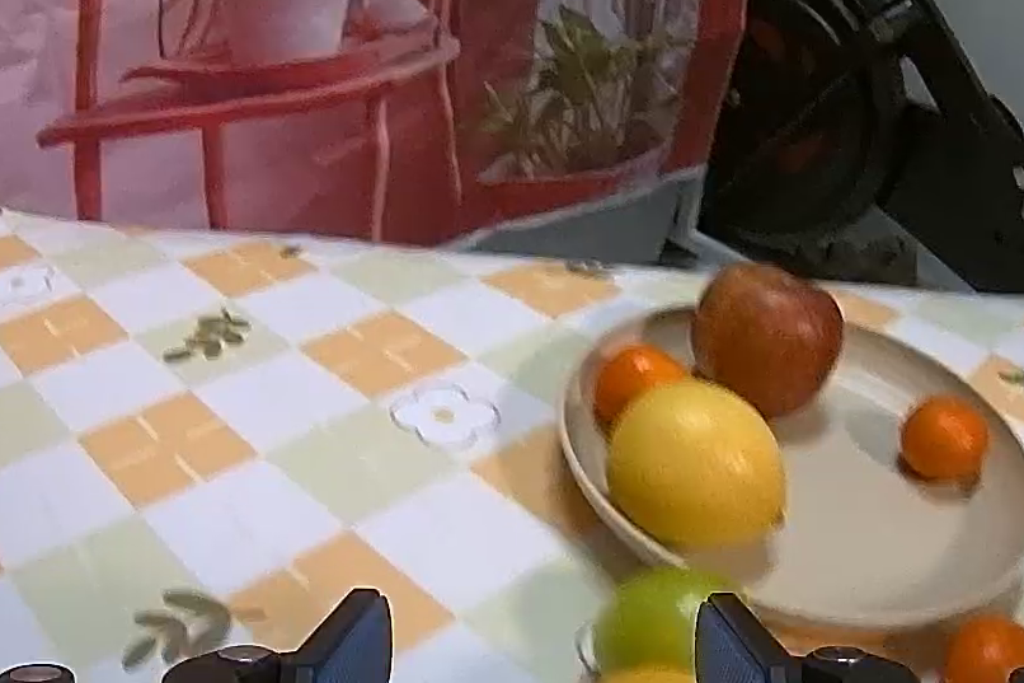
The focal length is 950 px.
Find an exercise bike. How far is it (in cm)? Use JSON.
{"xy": [822, 139], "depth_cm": 134.1}
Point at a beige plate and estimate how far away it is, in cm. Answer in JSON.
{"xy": [872, 547], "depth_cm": 33.9}
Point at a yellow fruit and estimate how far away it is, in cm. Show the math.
Position in the image: (695, 467)
Opposite edges: (607, 463), (781, 463)
Size in pixels = 781 − 607 = 174 px
Real size ≈ 5.8 cm
Distance from the camera = focal length × real size ÷ size in pixels = 950 × 5.8 ÷ 174 = 31.7 cm
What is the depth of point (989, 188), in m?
1.200
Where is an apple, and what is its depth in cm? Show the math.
Position in the image: (765, 328)
Opposite edges: (704, 294), (828, 375)
Size in pixels = √((828 − 704)² + (375 − 294)²) = 148 px
Real size ≈ 6.1 cm
Distance from the camera = focal length × real size ÷ size in pixels = 950 × 6.1 ÷ 148 = 39.2 cm
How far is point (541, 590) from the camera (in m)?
0.315
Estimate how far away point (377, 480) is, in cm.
35.2
